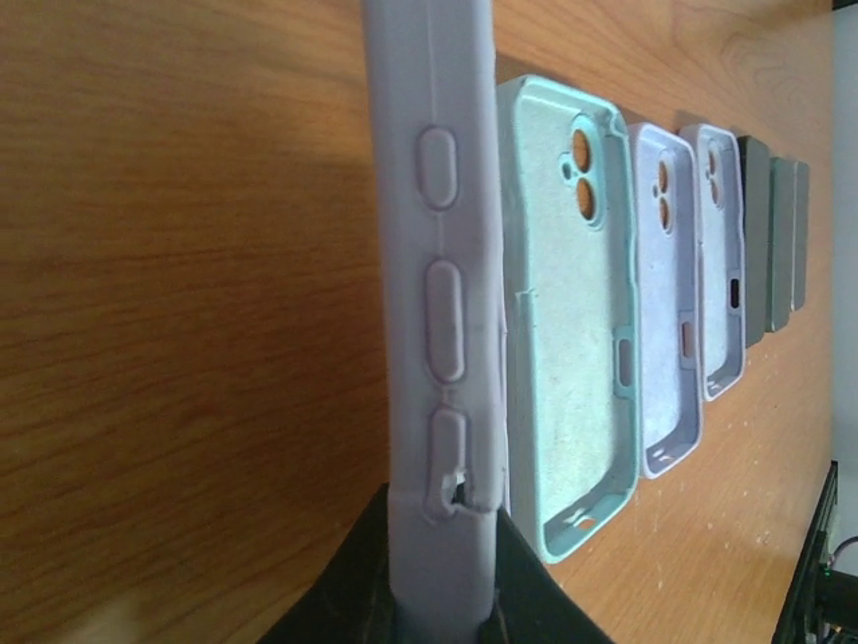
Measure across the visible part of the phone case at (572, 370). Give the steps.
Actual size ≈ 15.1 cm
Endpoints: (563, 86), (578, 546)
Size in pixels = √((578 − 563)² + (546 − 86)²) = 460 px
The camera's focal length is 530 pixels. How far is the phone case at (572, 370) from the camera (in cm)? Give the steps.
Depth = focal length × actual size ÷ size in pixels = 530 × 15.1 ÷ 460 = 17.4 cm
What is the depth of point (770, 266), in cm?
43.2
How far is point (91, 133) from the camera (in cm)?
8.0
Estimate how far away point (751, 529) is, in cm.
42.6
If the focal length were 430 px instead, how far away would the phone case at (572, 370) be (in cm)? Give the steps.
Depth = focal length × actual size ÷ size in pixels = 430 × 15.1 ÷ 460 = 14.1 cm
